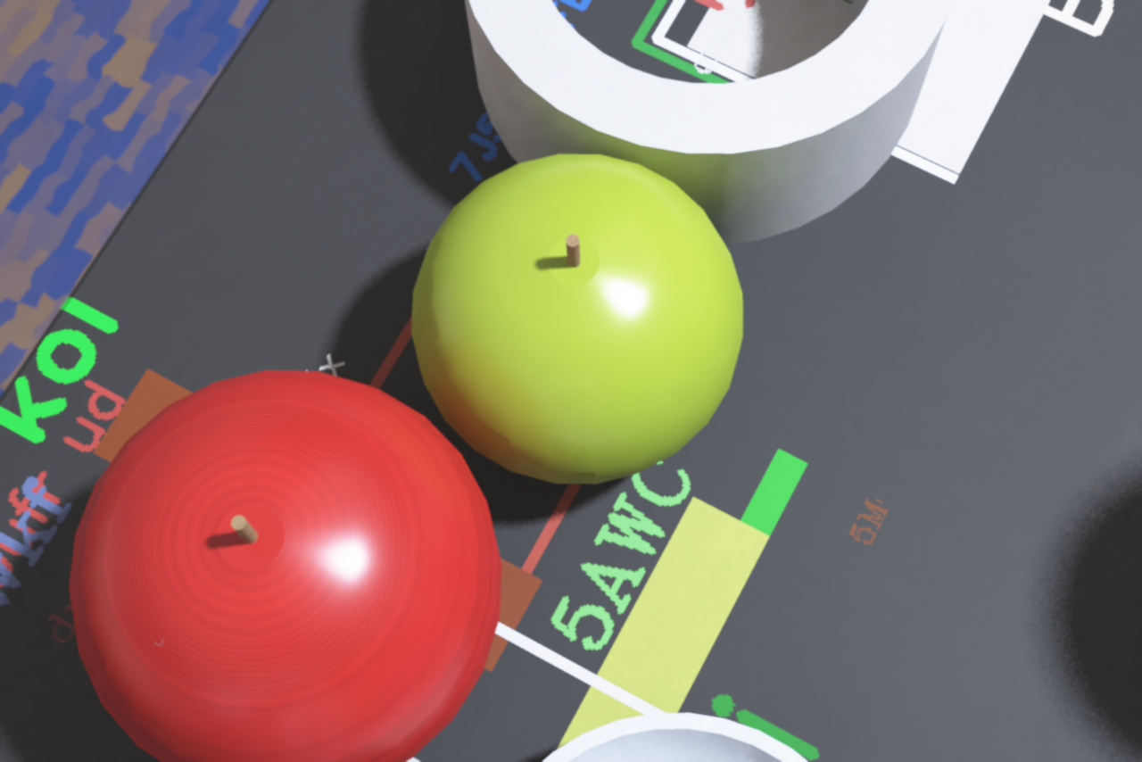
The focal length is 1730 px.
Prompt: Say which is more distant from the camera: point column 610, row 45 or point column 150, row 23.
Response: Point column 150, row 23.

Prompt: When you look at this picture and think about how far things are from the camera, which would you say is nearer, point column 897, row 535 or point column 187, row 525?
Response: Point column 187, row 525.

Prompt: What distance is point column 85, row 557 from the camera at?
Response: Approximately 31.3 cm.

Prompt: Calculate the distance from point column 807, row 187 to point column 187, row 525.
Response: Approximately 15.5 cm.

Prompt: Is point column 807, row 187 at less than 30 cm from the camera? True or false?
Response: False.

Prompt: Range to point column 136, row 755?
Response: Approximately 36.2 cm.

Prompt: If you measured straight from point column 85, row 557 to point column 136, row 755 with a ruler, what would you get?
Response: Approximately 6.8 cm.

